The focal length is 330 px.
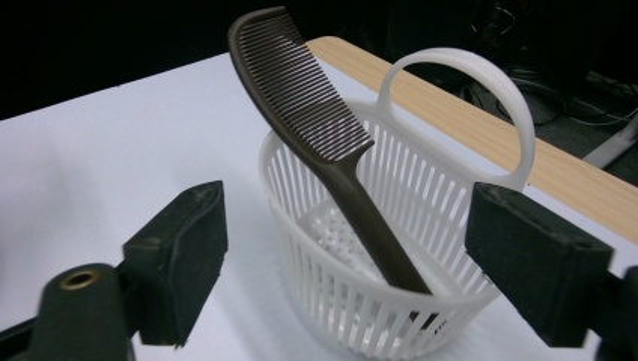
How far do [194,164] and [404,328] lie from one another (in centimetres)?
23.8

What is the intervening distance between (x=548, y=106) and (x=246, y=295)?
5.568 feet

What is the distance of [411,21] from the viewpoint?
1224 mm

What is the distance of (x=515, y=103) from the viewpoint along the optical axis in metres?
0.138

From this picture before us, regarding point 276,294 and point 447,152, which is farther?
point 276,294

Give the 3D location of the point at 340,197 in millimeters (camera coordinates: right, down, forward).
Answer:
(12, 10, 180)

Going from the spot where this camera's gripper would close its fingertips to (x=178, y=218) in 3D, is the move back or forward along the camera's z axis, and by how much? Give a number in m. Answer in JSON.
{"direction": "back", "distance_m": 0.041}

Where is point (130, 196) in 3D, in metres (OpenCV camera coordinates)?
(-0.163, 0.014, 0.282)

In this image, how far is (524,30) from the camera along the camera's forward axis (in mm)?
1597

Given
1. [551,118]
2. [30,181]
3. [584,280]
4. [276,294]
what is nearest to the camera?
[584,280]

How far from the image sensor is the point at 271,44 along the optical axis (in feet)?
0.673

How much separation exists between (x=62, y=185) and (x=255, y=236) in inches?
7.51

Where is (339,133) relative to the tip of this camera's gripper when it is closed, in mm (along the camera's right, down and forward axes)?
(4, -35, 84)

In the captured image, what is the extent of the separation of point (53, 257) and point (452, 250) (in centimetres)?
28.1

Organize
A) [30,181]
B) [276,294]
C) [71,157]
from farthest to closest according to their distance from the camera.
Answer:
[71,157] → [30,181] → [276,294]

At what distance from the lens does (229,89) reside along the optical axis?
403 mm

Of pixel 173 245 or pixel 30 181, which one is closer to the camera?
pixel 173 245

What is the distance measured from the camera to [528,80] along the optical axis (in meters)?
1.564

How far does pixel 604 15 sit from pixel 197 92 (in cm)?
145.0

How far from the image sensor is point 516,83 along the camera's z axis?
1.553 metres

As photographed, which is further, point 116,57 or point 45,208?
point 116,57

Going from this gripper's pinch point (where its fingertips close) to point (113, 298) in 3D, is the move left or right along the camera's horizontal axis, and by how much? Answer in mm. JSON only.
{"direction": "left", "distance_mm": 43}

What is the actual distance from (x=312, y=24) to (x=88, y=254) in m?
1.267

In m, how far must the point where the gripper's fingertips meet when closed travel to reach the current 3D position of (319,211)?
0.138

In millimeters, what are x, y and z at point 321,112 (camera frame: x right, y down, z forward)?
(2, -41, 198)

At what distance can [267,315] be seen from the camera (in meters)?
0.207

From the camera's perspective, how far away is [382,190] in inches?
9.11
